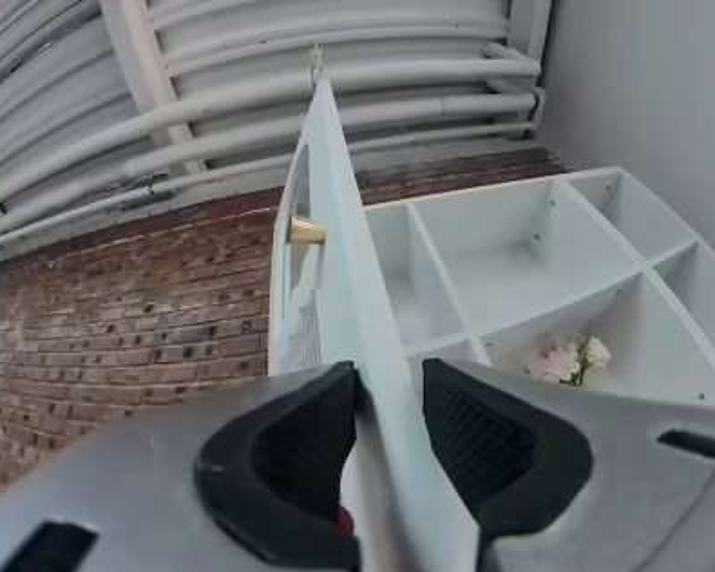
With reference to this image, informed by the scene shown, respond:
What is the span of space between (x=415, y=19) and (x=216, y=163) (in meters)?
1.238

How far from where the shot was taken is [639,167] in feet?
2.210

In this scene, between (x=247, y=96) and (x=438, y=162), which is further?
(x=438, y=162)

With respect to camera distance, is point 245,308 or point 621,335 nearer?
point 621,335

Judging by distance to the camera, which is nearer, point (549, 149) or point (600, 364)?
point (600, 364)

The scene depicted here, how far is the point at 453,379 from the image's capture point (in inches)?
3.98

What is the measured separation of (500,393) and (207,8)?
1.576m

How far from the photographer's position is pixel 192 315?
0.833 m

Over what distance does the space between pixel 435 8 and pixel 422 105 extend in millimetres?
625

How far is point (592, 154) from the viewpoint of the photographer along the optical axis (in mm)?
881

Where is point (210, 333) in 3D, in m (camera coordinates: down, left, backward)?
(0.153, 0.435, -0.793)

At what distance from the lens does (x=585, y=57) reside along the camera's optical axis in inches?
26.76

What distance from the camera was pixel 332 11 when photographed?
0.871m

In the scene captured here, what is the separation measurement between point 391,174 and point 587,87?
3.321 feet

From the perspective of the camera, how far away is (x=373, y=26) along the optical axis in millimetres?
930

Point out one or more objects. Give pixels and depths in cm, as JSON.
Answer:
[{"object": "white cabinet door", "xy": [346, 230], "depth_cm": 14.5}]

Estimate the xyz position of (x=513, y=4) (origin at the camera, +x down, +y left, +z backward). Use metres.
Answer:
(-1.398, -0.771, -0.787)

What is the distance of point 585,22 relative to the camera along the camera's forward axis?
1.905 ft
